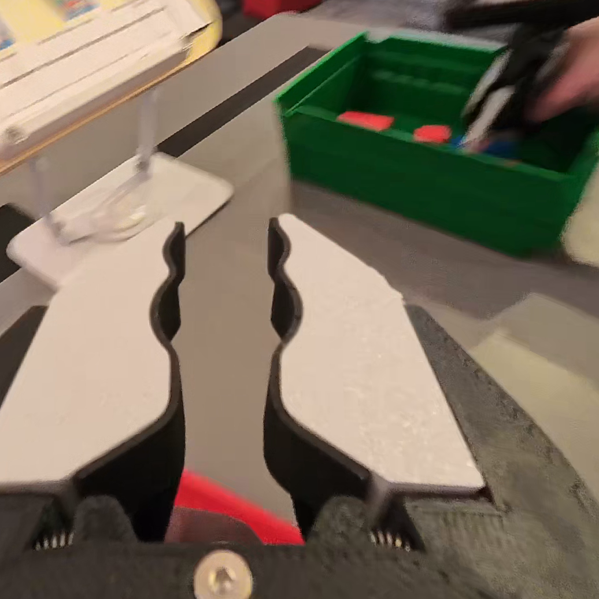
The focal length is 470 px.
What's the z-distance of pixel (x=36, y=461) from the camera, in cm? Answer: Around 6.2 cm.
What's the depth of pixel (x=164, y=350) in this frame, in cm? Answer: The depth is 8.1 cm.
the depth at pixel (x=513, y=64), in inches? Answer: Maybe 17.8 in.
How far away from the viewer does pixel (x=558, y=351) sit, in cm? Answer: The camera is 41.2 cm from pixel (x=558, y=351).
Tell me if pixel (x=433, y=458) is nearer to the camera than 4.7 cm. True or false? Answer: false
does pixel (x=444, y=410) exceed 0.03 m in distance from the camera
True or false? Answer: true
